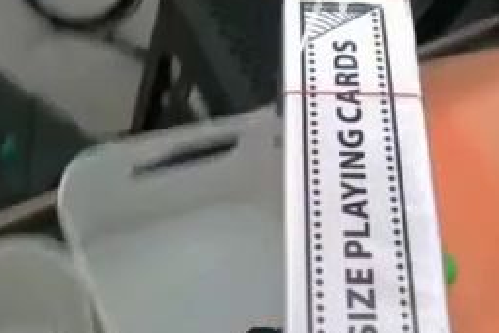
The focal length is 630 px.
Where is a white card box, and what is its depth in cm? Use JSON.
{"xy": [363, 269], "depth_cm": 6.7}
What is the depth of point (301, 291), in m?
0.066
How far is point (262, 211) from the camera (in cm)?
36.3
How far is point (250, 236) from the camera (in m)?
0.356
